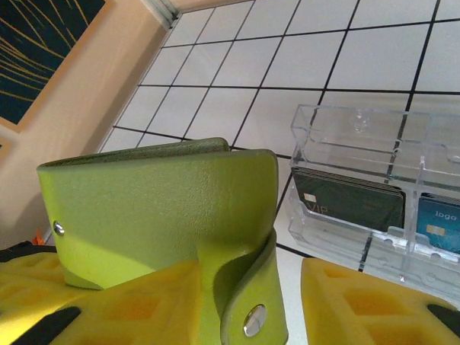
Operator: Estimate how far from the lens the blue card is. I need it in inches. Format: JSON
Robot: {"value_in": 7.8}
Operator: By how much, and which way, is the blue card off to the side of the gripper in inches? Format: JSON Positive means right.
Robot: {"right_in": 5.4}
